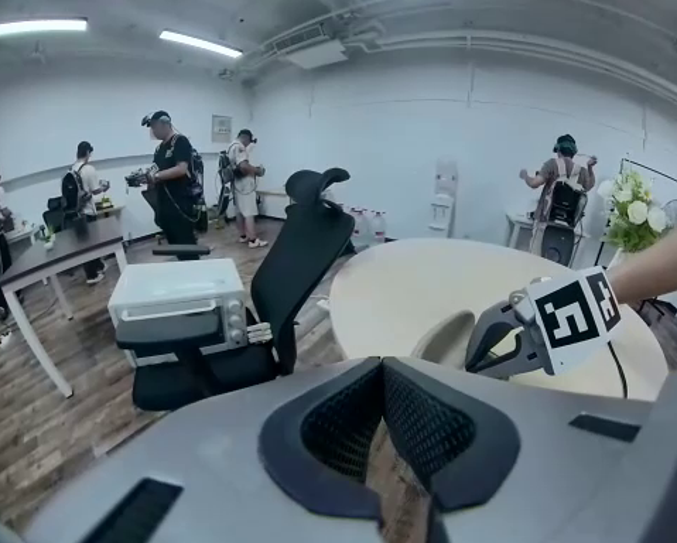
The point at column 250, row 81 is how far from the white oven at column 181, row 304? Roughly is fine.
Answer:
500cm.
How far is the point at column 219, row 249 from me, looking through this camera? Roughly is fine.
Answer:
280cm.
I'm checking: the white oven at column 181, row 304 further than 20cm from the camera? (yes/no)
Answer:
Yes.
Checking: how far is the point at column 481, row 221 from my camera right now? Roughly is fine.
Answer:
226cm.
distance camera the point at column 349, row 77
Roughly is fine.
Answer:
247cm.
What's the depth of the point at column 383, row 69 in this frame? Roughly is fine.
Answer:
218cm.
